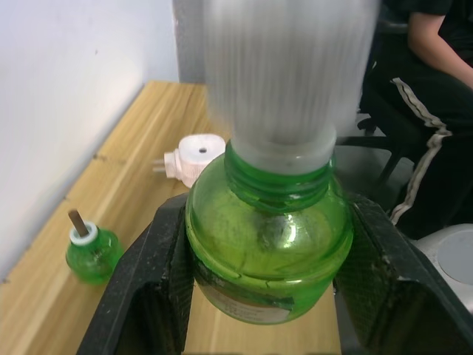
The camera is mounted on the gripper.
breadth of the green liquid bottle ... 4.0 cm
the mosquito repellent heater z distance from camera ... 33.0 cm
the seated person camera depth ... 82.8 cm
